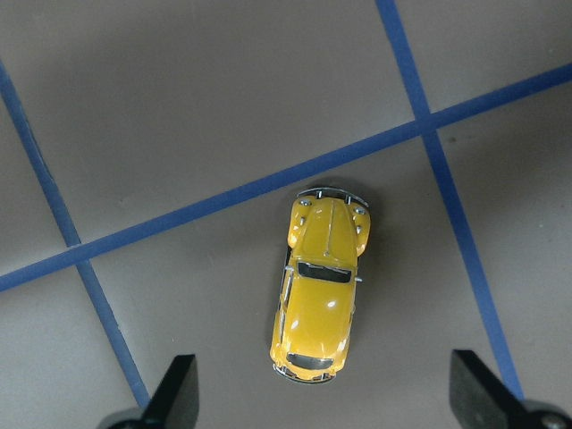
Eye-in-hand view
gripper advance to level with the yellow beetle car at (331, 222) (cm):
6.7
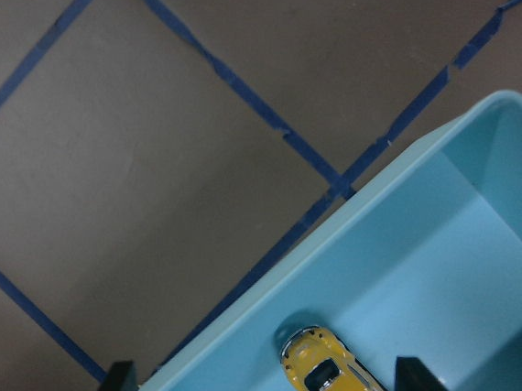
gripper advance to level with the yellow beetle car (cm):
12.6
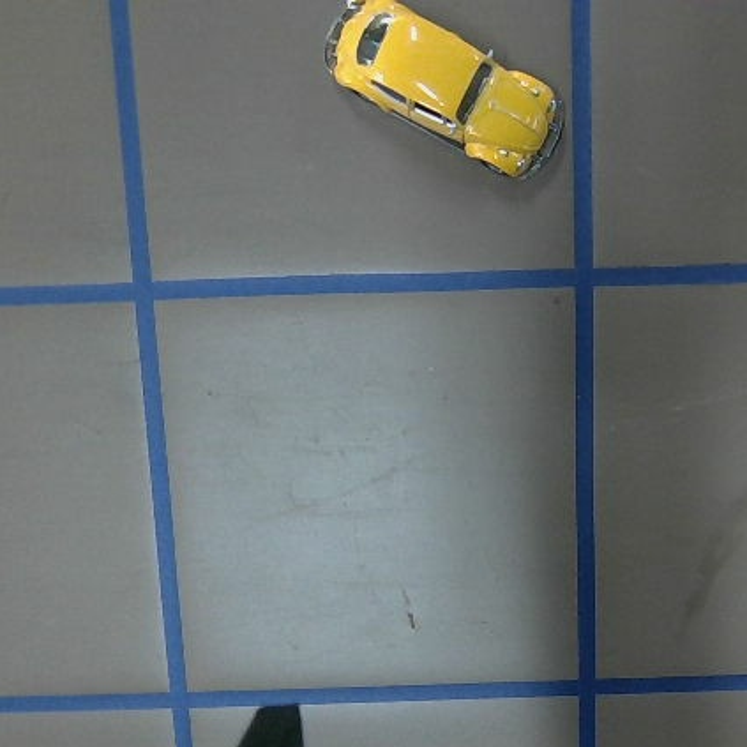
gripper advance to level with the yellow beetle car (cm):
27.2
